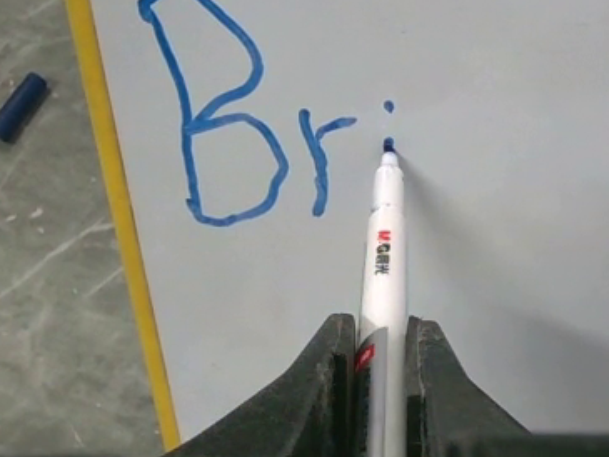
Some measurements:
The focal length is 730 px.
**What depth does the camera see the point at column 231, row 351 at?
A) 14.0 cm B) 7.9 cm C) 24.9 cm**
C) 24.9 cm

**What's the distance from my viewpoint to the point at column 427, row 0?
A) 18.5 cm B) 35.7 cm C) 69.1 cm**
A) 18.5 cm

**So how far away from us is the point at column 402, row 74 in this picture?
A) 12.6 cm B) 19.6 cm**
B) 19.6 cm

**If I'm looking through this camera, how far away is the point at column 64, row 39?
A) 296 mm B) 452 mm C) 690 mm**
B) 452 mm

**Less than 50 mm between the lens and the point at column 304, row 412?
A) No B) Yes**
A) No

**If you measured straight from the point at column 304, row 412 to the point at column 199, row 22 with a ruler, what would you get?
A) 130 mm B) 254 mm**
A) 130 mm

